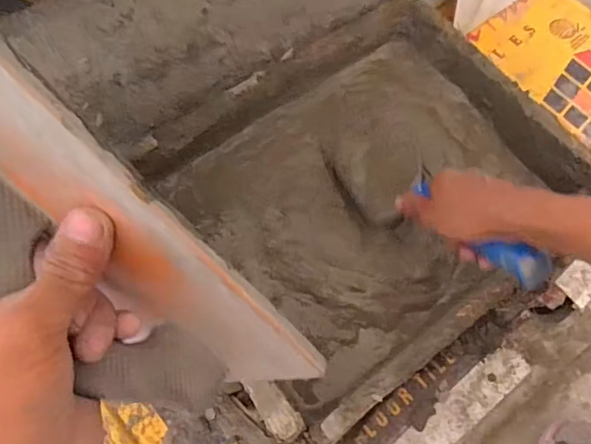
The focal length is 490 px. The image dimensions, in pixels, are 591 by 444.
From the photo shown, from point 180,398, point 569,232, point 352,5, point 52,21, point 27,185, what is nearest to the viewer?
point 27,185

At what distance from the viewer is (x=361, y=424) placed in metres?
0.534

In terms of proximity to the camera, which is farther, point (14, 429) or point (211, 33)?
point (211, 33)

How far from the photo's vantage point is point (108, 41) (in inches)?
20.06

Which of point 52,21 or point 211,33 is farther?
point 211,33

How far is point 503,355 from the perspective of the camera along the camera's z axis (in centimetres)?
57.0

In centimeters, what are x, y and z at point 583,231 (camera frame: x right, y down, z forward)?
(20.4, 0.7, 33.6)

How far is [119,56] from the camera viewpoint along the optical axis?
53.2 centimetres

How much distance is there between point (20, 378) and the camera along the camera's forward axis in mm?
196

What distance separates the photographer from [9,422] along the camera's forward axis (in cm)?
19.3

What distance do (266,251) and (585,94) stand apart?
53.5cm

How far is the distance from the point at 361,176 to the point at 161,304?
36.2 centimetres

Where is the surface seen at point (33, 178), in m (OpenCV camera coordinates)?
(-0.115, -0.019, 0.226)

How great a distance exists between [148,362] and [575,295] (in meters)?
0.540

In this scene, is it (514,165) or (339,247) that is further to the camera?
(514,165)

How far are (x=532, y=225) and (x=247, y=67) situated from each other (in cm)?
44.4

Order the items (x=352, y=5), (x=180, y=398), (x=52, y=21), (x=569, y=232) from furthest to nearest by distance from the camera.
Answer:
(x=352, y=5)
(x=52, y=21)
(x=569, y=232)
(x=180, y=398)

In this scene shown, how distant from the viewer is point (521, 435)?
540mm

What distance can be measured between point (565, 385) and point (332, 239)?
1.072 ft

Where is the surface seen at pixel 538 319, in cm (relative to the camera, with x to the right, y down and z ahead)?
(30.2, 12.2, 59.1)

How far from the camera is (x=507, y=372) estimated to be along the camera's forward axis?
22.17 inches

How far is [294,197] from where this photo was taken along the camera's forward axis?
1.950ft

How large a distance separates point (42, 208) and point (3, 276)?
0.035 m
